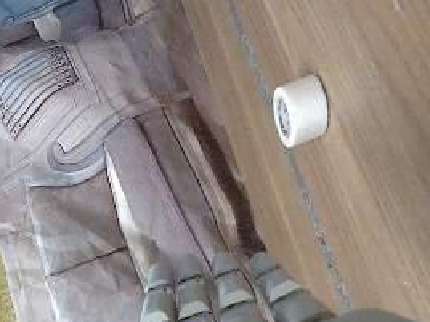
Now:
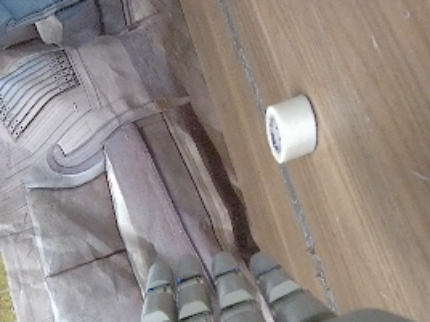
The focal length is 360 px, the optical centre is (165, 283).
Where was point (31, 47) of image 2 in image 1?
[29, 44]
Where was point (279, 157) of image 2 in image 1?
[288, 142]
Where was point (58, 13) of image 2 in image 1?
[56, 10]
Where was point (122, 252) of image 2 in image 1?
[124, 250]
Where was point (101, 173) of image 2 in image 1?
[102, 170]
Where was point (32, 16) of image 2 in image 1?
[31, 14]
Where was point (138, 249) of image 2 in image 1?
[140, 246]
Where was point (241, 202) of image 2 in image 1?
[244, 197]
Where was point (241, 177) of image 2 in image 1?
[245, 170]
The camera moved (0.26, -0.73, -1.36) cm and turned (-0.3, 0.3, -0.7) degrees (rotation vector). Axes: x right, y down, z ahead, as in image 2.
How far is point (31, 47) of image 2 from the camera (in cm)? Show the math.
In image 1: (29, 44)
Lens distortion: small, but non-square pixels can throw off triangulation
Estimated depth ≈ 74.1 cm
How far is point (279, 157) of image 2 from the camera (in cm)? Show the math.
In image 1: (288, 142)
Lens distortion: small, but non-square pixels can throw off triangulation
Estimated depth ≈ 28.6 cm
